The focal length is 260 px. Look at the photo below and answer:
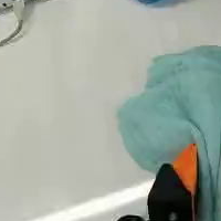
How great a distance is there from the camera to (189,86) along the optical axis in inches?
7.64

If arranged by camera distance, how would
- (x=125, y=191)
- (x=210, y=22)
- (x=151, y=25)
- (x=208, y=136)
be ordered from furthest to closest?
1. (x=151, y=25)
2. (x=210, y=22)
3. (x=125, y=191)
4. (x=208, y=136)

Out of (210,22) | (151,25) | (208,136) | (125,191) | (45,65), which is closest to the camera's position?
(208,136)

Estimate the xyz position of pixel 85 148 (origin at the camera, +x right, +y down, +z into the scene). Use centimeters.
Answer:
(-2.3, 4.1, 31.1)

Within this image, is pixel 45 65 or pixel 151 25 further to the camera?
pixel 45 65

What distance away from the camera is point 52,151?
1.057ft

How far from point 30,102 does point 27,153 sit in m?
0.061

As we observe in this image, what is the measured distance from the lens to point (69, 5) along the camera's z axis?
15.91 inches

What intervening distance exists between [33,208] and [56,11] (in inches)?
9.91

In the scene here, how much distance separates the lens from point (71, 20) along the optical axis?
0.391 meters

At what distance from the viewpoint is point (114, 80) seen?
0.333 metres

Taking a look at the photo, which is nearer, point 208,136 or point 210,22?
point 208,136

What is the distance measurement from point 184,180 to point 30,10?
360mm

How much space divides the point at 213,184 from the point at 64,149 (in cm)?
19.6

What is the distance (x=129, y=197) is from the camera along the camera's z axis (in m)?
0.273

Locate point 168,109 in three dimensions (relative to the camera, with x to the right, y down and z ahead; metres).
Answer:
(0.043, 0.000, 0.200)

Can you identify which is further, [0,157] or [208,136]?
[0,157]

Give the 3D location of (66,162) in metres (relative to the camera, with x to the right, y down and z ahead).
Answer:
(-0.041, 0.055, 0.311)

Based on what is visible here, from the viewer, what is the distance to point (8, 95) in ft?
1.217

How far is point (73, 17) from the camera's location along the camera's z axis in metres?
0.393

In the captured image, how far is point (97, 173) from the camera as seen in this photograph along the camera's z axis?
0.295 metres

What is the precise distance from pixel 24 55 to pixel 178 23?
0.643 feet

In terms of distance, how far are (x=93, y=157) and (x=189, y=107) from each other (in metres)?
0.144
